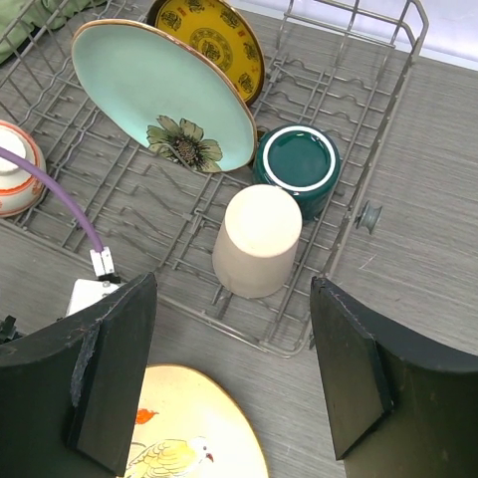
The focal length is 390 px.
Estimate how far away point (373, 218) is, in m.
0.36
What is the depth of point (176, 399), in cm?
37.5
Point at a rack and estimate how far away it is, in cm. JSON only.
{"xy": [335, 79], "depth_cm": 52.0}
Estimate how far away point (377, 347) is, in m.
0.08
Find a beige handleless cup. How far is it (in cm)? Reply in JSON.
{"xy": [258, 238], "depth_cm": 29.9}
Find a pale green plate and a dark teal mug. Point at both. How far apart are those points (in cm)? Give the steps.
Pale green plate: pixel (171, 100), depth ≈ 39.3 cm
Dark teal mug: pixel (298, 159), depth ≈ 37.4 cm
Gap in the image plane ≈ 14.0 cm
Depth gap = 39.3 - 37.4 = 1.9 cm
Total distance = √(gap in the image plane² + depth gap²) = √(14.0² + 1.9²) = 14.1 cm
